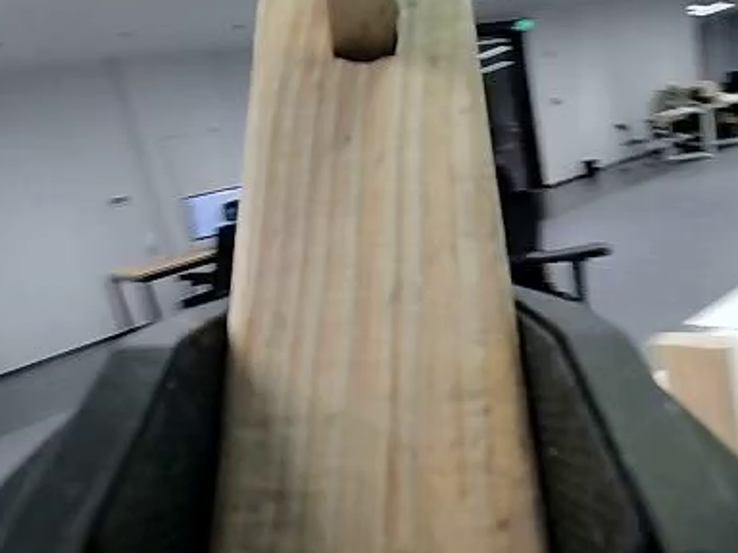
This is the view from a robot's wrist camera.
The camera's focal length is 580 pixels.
Give me the range from the camera to the point at column 485, row 377.
1. 7.4cm
2. 10.9cm
1
Estimate the camera's range to the wooden leg @ column 368, row 179.
1. 8.6cm
2. 15.2cm
1
The point at column 437, row 419 — depth?
1. 4.1cm
2. 12.8cm
3. 7.2cm
4. 2.3cm
3
For this image, determine the depth of the point at column 544, row 306.
1. 7.8cm
2. 11.7cm
1
So how far is the point at column 444, row 287 from the wooden leg @ column 368, row 179?
1. 4.3cm
2. 2.0cm
2
What is the depth value of the point at column 410, row 129?
1. 2.9cm
2. 15.4cm
3. 5.1cm
4. 8.8cm
4
